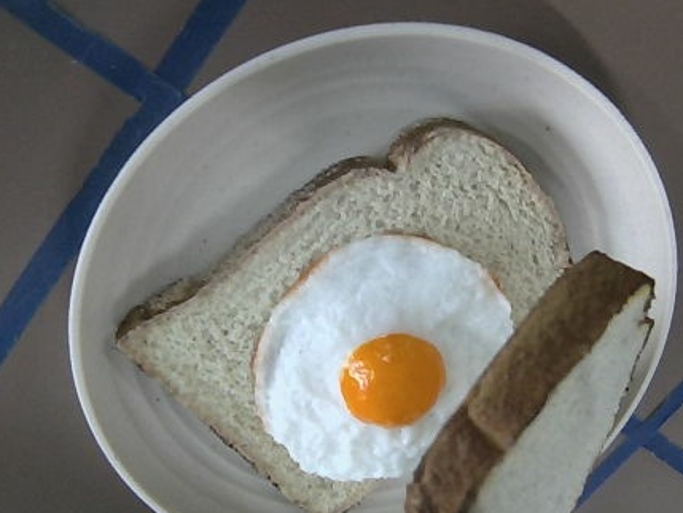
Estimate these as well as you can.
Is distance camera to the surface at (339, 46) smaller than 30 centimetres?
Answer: Yes.
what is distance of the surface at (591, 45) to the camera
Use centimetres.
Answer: Roughly 23.6 centimetres.
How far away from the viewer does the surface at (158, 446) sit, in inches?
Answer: Roughly 9.9 inches.
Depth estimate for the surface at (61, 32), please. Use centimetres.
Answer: Roughly 21.2 centimetres.
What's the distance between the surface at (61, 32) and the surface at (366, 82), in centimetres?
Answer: Roughly 8.5 centimetres.
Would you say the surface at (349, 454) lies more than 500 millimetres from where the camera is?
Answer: No.
